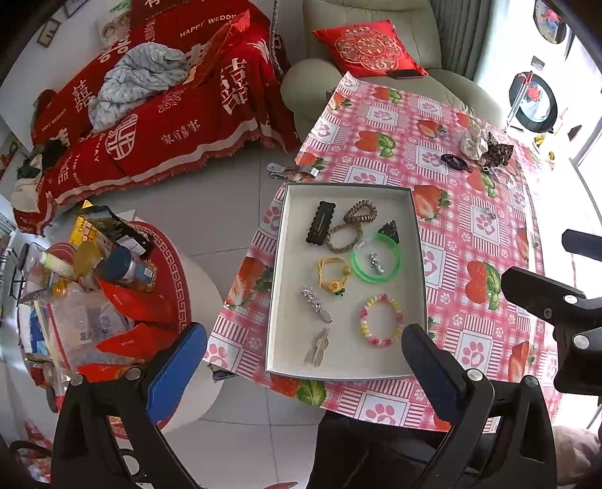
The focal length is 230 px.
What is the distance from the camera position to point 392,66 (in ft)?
2.489

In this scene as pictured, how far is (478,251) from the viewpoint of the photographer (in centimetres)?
32.6

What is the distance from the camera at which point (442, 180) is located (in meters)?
0.392

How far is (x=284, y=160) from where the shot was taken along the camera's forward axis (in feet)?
3.690

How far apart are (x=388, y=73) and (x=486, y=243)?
0.853 meters

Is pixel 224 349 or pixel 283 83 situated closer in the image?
pixel 224 349

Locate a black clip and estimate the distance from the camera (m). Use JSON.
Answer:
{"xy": [319, 223], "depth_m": 0.366}

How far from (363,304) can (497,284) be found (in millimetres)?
258

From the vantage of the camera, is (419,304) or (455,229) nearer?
(419,304)

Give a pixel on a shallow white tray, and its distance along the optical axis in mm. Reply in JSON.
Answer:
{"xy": [278, 300], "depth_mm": 327}

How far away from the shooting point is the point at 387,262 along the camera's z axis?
333 mm

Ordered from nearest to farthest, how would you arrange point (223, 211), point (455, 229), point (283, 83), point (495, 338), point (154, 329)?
point (495, 338), point (455, 229), point (154, 329), point (283, 83), point (223, 211)

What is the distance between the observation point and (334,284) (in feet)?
1.057

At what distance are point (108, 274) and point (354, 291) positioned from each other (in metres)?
0.597

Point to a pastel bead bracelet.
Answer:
(381, 320)

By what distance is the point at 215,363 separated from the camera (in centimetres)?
27.8

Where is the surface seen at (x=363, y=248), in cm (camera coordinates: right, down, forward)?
(9.5, 0.6, 34.6)

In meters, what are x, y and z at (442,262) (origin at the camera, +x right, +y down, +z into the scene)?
(0.229, 0.027, 0.327)

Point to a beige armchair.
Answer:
[405,27]

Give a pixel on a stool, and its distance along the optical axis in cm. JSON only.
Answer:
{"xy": [203, 314], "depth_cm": 61.1}

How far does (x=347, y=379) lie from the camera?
248 mm

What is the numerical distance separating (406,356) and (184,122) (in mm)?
1174

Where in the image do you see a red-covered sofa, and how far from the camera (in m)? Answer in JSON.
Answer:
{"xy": [168, 104], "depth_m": 0.847}
